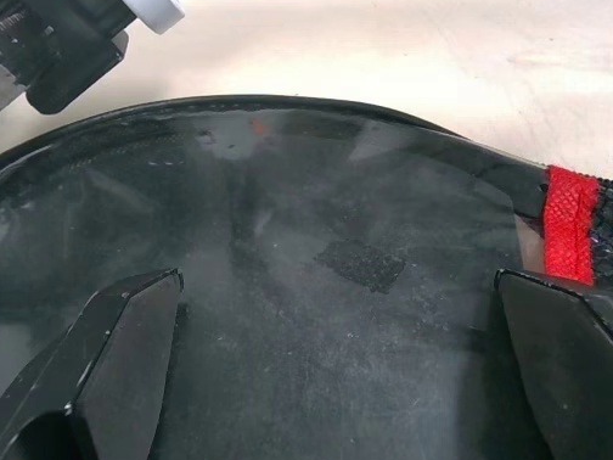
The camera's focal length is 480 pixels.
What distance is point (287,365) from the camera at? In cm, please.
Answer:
9.7 centimetres
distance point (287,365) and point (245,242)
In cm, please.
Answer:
3.3 centimetres
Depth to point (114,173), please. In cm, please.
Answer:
12.9 centimetres
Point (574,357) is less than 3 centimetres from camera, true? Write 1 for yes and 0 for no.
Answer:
0
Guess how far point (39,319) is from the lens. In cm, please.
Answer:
10.2 centimetres
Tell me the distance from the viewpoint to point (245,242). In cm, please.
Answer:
11.6 centimetres
